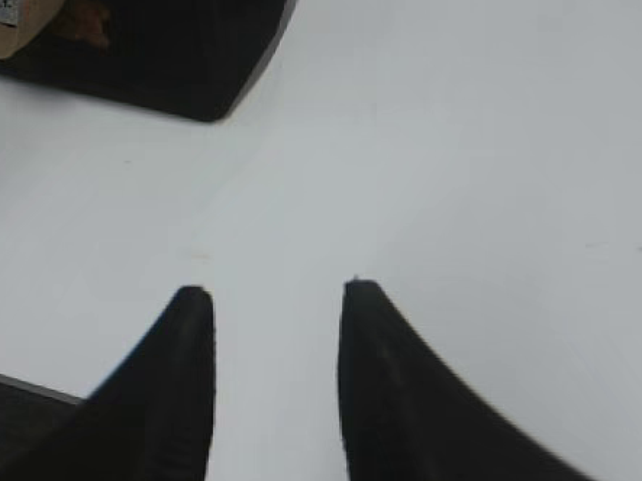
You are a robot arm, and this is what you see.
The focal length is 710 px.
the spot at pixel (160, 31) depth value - 38.6 cm
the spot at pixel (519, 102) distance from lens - 43.6 cm
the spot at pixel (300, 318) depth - 36.6 cm
